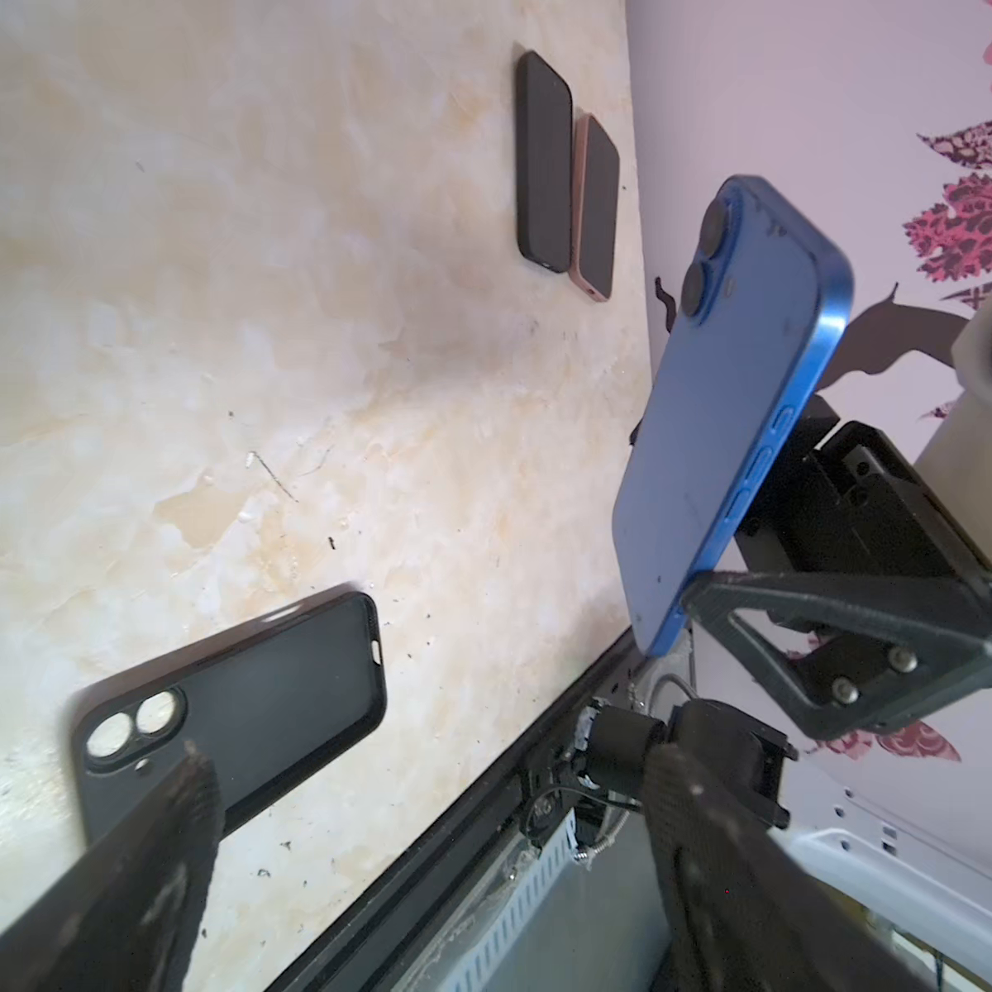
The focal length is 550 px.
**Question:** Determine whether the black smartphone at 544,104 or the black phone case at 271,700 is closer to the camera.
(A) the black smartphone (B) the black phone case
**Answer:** B

